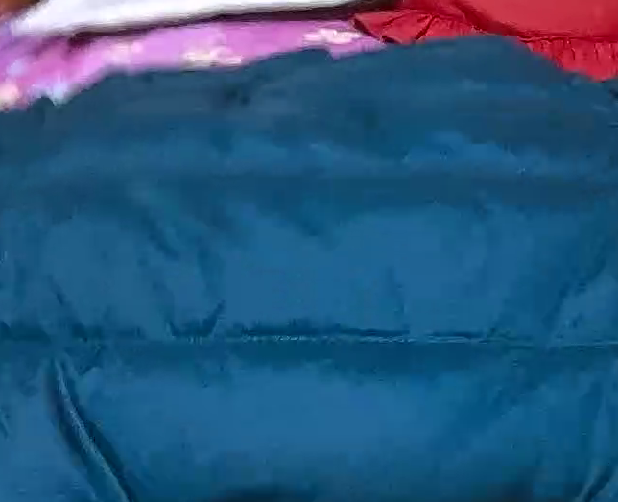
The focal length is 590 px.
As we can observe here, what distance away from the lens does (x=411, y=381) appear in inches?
4.50

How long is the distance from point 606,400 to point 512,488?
2.9 cm

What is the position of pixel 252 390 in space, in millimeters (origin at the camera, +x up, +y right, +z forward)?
(-27, -11, 114)

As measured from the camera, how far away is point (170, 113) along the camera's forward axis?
0.192m

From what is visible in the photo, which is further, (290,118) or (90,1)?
(90,1)

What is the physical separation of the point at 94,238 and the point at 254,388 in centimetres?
5.9

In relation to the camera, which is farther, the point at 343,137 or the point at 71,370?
the point at 343,137

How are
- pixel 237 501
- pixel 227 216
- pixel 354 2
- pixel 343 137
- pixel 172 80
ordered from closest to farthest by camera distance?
pixel 237 501
pixel 227 216
pixel 343 137
pixel 172 80
pixel 354 2

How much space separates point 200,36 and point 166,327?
43.7 cm

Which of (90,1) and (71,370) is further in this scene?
(90,1)

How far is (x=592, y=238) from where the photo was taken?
0.458ft

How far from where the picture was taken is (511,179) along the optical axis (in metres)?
0.156

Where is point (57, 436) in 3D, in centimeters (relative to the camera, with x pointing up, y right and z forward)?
(-3.6, -5.3, 11.0)

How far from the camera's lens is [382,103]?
0.194 meters

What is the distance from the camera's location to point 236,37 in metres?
0.496

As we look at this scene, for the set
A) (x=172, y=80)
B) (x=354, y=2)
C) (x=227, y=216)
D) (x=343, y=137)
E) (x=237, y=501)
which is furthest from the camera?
(x=354, y=2)

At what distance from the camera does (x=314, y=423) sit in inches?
4.34

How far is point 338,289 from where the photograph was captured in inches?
5.08

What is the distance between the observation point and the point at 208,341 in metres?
0.123

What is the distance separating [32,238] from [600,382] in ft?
0.463

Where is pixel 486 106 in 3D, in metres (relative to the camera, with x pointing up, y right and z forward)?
(0.052, 0.059, 0.193)

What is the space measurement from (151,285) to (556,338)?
0.091 metres
